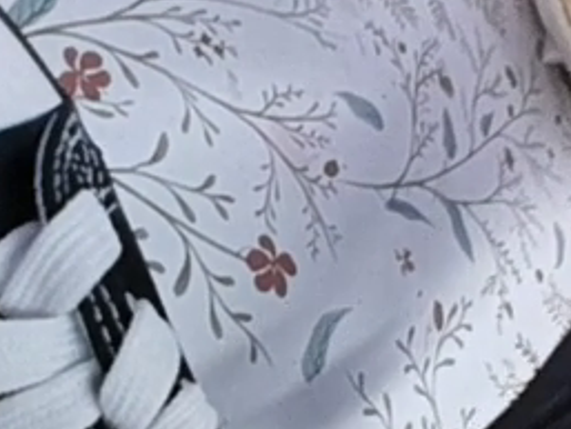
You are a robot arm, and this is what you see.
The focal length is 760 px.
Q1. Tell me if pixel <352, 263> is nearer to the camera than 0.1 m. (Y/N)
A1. N.

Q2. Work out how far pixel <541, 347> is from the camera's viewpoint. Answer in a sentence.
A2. The photo places pixel <541, 347> at a depth of 0.335 m.

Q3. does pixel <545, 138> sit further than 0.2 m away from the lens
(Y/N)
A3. Y.

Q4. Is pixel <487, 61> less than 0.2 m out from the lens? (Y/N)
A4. N.

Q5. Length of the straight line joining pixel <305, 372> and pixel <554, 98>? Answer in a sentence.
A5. Pixel <554, 98> lies at a distance from pixel <305, 372> of about 0.293 m.

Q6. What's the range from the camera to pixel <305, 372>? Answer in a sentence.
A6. The range from the camera to pixel <305, 372> is 0.211 m.

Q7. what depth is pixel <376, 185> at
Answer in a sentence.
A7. Pixel <376, 185> appears at a camera distance of 0.262 m.

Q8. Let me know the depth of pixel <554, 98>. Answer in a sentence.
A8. Pixel <554, 98> has a depth from the camera of 0.432 m.

